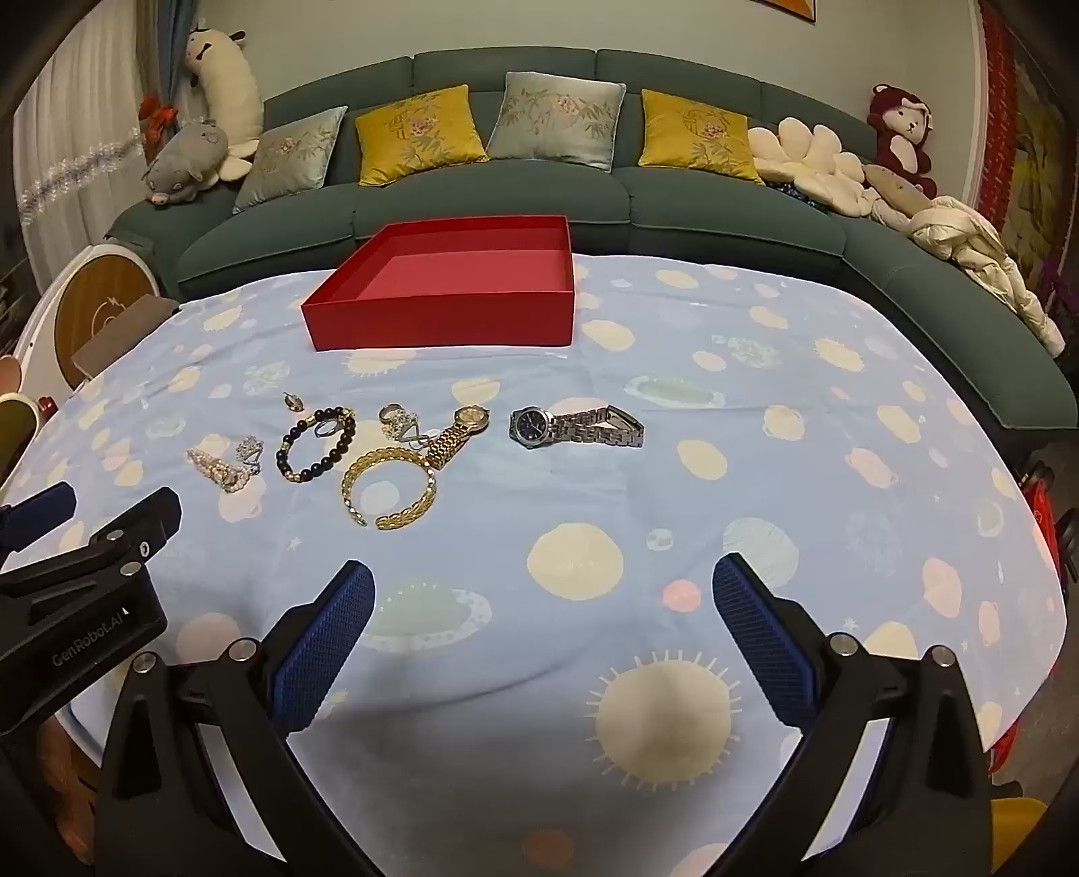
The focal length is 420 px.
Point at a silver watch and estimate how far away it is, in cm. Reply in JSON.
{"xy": [533, 428], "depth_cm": 26.4}
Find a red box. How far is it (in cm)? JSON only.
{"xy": [477, 278], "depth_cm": 44.7}
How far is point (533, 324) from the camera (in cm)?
32.8
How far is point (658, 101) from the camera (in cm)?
107.7
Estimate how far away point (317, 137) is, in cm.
103.4
